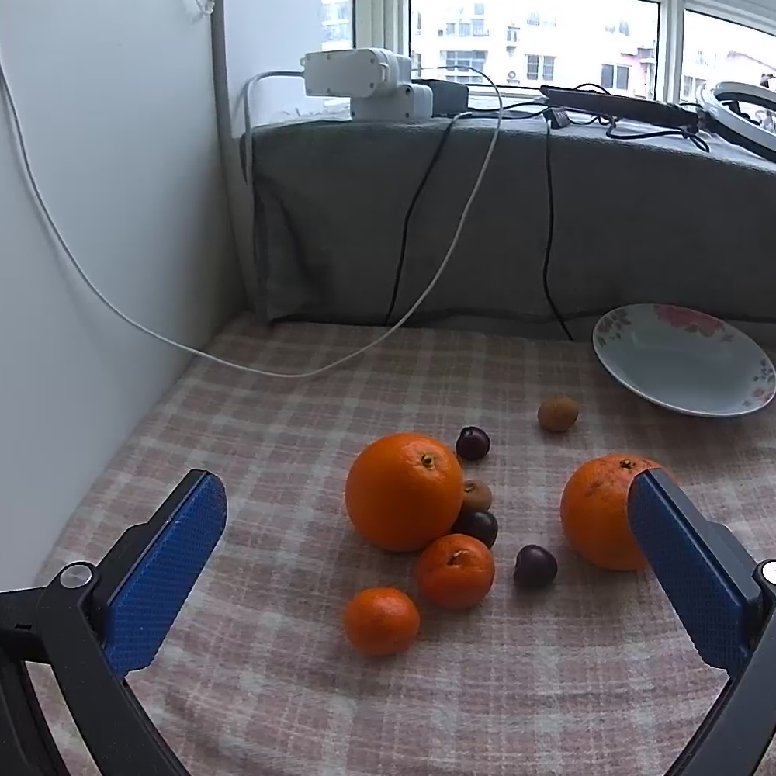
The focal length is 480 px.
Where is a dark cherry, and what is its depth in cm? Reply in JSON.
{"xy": [534, 566], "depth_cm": 22.8}
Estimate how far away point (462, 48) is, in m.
1.038
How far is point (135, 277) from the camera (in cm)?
32.8
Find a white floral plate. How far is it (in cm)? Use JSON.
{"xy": [684, 359], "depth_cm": 40.8}
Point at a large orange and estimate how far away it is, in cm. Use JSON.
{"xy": [404, 485], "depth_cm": 22.7}
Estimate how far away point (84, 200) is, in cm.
25.9
